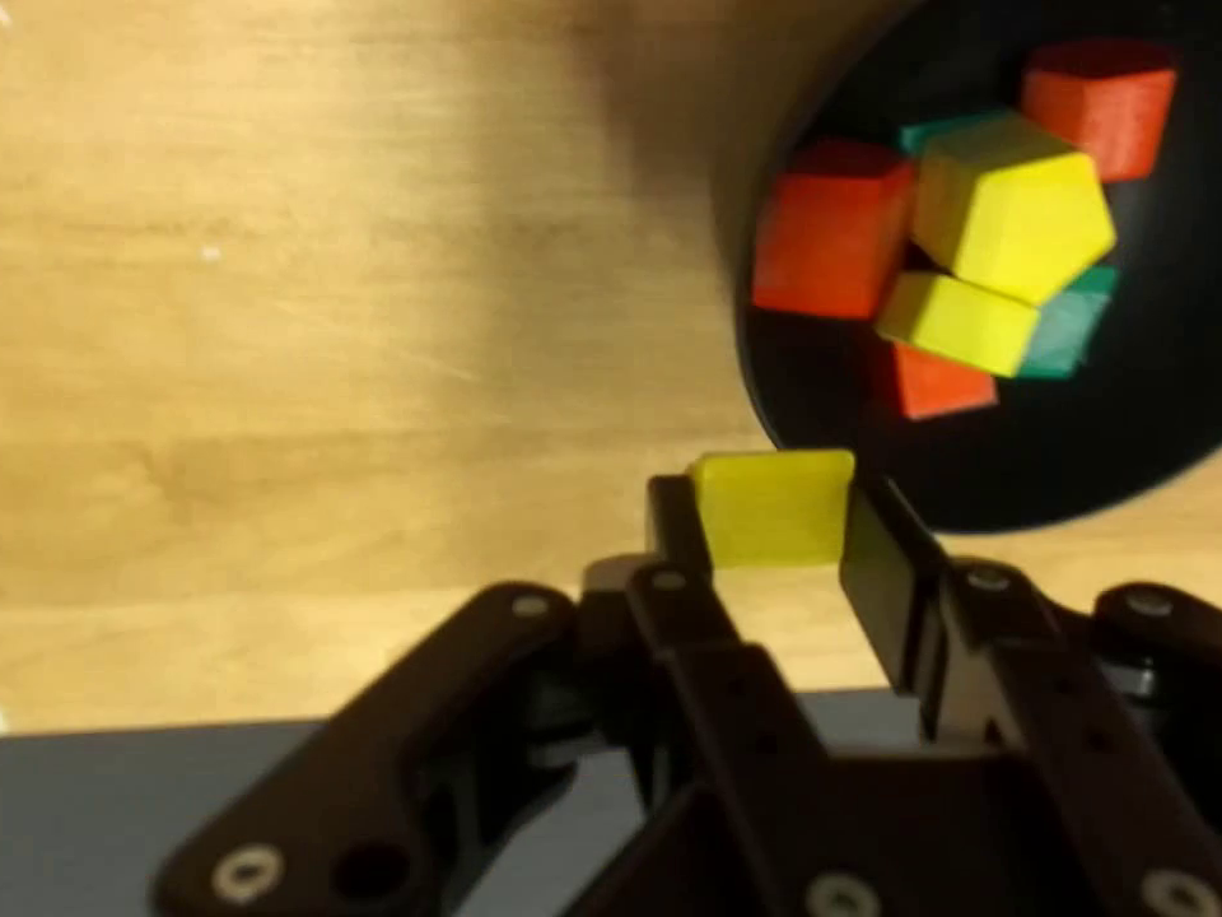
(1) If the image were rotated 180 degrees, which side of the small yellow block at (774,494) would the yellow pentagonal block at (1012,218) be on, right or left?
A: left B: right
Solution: A
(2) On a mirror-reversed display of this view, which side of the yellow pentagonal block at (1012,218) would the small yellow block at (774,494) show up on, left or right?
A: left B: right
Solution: B
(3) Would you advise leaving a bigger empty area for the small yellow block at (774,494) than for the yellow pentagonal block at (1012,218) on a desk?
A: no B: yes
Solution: A
